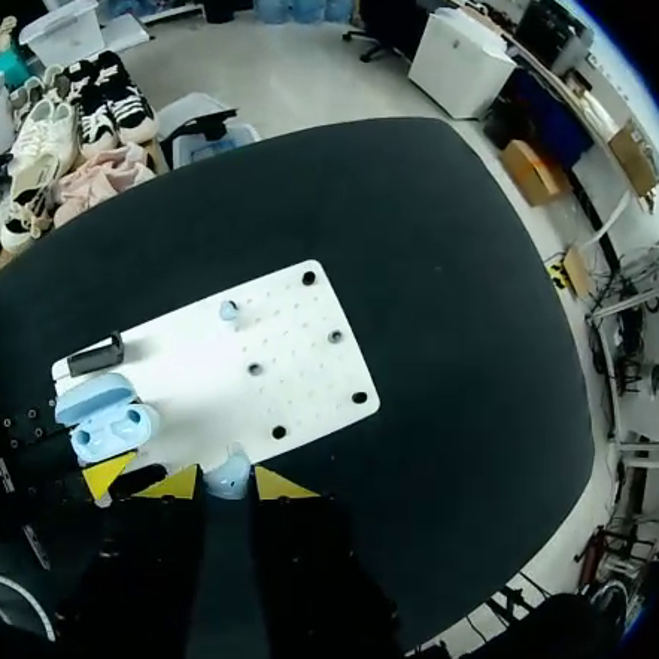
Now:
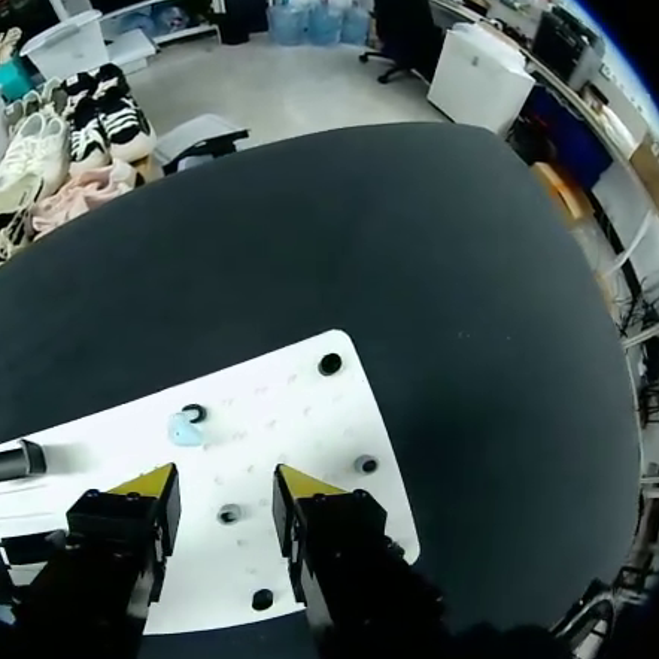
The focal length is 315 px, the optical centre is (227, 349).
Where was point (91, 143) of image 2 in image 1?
[101, 127]
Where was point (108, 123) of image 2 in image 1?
[116, 109]
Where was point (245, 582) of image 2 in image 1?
[267, 419]
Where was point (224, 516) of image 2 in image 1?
[251, 370]
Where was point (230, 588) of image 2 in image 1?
[257, 423]
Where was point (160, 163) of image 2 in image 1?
[157, 141]
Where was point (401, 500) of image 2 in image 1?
[362, 362]
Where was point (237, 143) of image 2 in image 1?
[227, 123]
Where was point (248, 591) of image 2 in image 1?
[269, 426]
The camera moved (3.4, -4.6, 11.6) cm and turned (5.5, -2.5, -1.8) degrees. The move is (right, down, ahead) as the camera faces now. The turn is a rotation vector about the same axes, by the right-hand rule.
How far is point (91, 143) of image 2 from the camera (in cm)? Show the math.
Same point in image 1: (101, 127)
Lens distortion: too large to triangulate
Depth by eye: about 54.1 cm
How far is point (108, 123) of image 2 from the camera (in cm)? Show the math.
Same point in image 1: (116, 109)
Lens distortion: too large to triangulate
Depth by eye: about 53.1 cm
